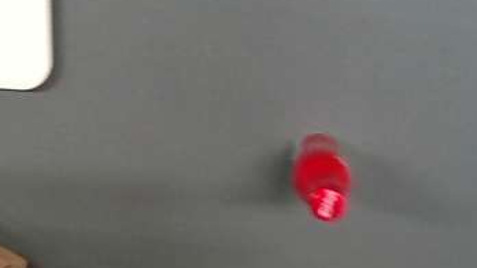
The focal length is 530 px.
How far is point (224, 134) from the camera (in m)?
0.597
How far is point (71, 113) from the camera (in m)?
0.607
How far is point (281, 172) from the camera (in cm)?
60.2
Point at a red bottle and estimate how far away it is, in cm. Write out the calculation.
Location: (321, 173)
Endpoints: (294, 177), (351, 177)
Size in the image = 351 - 294 = 57 px
True size ~ 5.3 cm
Distance = focal length * true size / size in the image = 530 * 5.3 / 57 = 49.3 cm
